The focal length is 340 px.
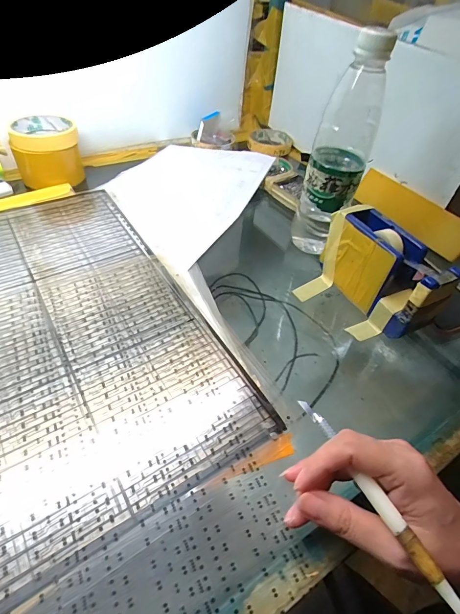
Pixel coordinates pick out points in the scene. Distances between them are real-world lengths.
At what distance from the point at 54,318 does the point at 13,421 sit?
10.8 centimetres

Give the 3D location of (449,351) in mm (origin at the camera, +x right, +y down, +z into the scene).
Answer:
(355, 72, 556)

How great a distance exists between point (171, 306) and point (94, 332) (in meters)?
0.078

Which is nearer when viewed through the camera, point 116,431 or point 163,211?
point 116,431

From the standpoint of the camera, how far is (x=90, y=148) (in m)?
0.623

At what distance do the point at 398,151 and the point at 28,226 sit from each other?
0.563 m

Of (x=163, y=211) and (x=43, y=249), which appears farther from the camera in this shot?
(x=163, y=211)

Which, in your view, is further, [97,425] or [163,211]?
[163,211]

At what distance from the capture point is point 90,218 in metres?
0.464

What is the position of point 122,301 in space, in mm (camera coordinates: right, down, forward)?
(-112, -5, 361)

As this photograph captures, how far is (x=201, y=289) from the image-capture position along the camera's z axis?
1.261ft

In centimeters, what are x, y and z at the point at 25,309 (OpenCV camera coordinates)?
(-20.4, 0.3, 34.4)

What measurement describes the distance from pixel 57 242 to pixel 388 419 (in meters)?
0.506

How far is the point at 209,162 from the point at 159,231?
0.208m

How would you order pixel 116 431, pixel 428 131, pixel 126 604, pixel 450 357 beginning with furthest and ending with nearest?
pixel 450 357 → pixel 428 131 → pixel 116 431 → pixel 126 604

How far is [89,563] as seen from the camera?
0.207 metres

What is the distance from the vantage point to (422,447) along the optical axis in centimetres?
28.5

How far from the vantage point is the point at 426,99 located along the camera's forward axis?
1.608 ft

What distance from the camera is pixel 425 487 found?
0.646ft

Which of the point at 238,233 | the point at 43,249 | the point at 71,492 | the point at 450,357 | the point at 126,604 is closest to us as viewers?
the point at 126,604

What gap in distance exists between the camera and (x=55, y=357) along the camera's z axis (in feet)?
1.006

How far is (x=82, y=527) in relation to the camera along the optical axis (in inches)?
8.63

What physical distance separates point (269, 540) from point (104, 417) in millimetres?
148
